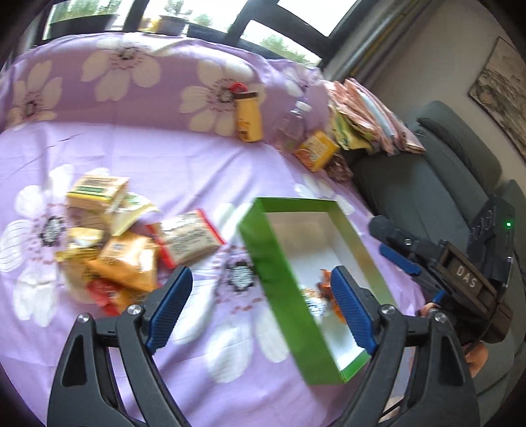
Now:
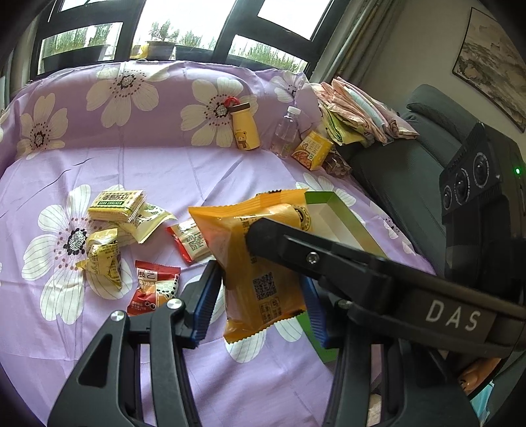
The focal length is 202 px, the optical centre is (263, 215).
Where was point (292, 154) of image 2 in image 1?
[294, 151]
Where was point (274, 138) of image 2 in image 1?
[278, 133]
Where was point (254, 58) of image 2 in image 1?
[266, 47]
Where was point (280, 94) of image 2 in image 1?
[291, 87]
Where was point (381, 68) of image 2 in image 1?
[395, 76]
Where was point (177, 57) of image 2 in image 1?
[187, 35]
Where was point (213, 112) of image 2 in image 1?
[216, 96]
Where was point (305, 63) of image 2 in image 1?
[319, 59]
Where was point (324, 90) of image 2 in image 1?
[336, 89]
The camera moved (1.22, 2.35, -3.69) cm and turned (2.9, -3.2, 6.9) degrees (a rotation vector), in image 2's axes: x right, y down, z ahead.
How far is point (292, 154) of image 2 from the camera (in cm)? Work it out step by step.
Same point in image 1: (294, 151)
Lens distortion: small
Corrected for the turn = (294, 151) rotated by (-2.9, 3.2, -6.9) degrees = (298, 158)
Parallax in x = 298 - 292 = 6 px, too small to triangulate
Depth by eye ≈ 65.2 cm
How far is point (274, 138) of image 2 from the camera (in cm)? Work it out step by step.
Same point in image 1: (278, 133)
Lens distortion: small
Corrected for the turn = (278, 133) rotated by (-2.9, 3.2, -6.9) degrees = (280, 142)
Parallax in x = 280 - 274 = 6 px, too small to triangulate
Depth by eye ≈ 60.1 cm
